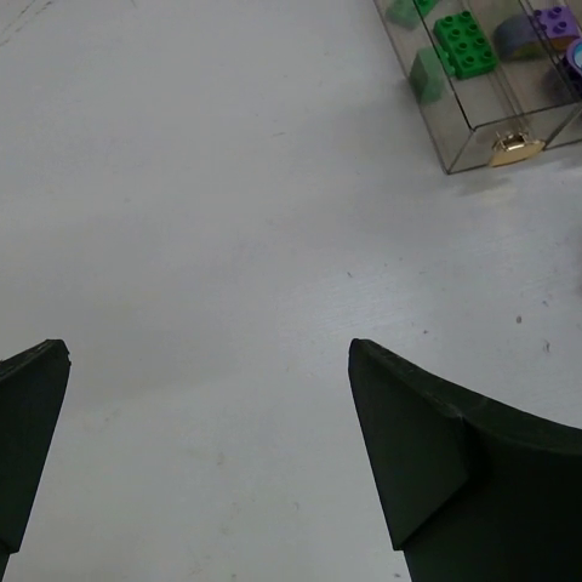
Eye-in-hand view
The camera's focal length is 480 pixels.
State which way the brass latch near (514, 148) must move sideways for it to be horizontally centred in the photo.
=> left
Hey, the place where the brass latch near (514, 148) is: how would the green lego near (457, 30) have to move to get there, in the camera's left/right, up/down and forward/back?
=> 0.7 centimeters right / 13.1 centimeters down / 7.3 centimeters back
